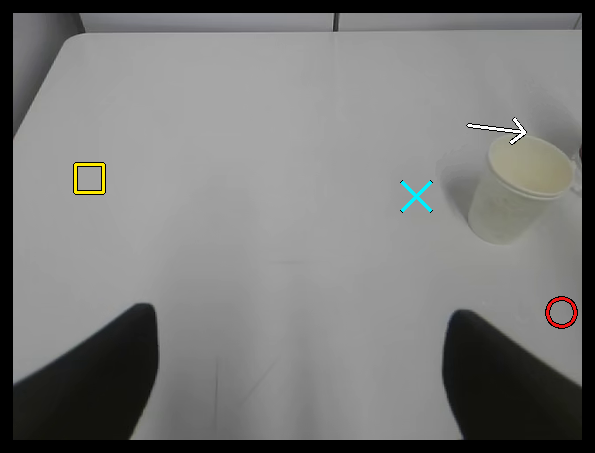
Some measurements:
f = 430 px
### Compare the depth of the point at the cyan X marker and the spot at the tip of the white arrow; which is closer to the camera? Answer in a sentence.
The point at the cyan X marker is closest.

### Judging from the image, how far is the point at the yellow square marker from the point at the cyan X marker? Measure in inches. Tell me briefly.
Somewhere around 13.9 inches.

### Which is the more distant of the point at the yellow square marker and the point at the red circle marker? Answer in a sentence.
My answer is the point at the yellow square marker.

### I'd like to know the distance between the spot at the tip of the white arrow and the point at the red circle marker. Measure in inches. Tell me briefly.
Best guess: 9.8 inches.

